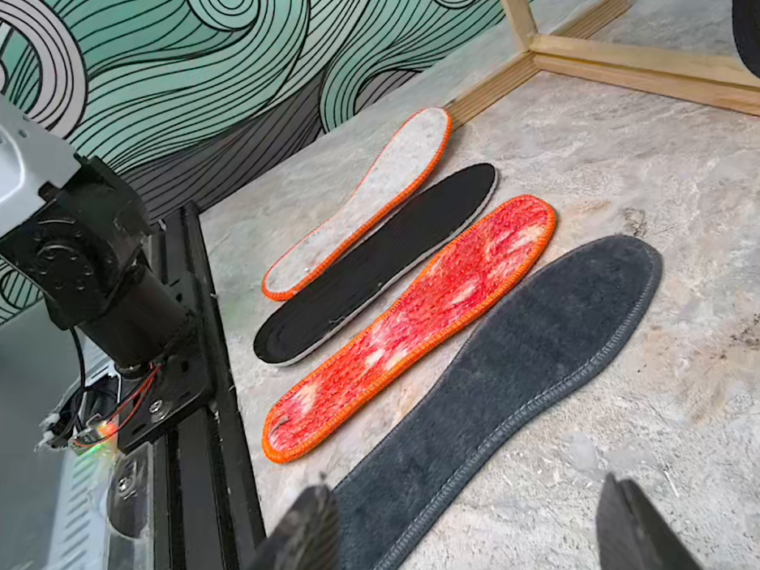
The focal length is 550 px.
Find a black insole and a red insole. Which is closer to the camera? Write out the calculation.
Black insole: pixel (441, 212), depth ≈ 47.3 cm
Red insole: pixel (484, 262), depth ≈ 39.6 cm
Comparison: 39.6 < 47.3
Closer: red insole
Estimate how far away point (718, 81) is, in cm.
41.5
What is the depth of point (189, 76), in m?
0.704
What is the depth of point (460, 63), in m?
0.751
